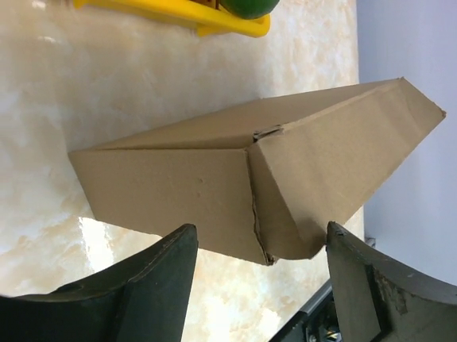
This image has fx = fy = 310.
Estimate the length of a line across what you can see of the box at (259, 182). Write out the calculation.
Actual size ~ 25.2 cm
Edge pixels: (91, 207), (402, 161)
Apparent size = sqrt((402 - 91)**2 + (207 - 161)**2) = 314 px
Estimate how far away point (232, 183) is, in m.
0.152
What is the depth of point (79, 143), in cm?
24.9
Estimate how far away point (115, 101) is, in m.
0.270
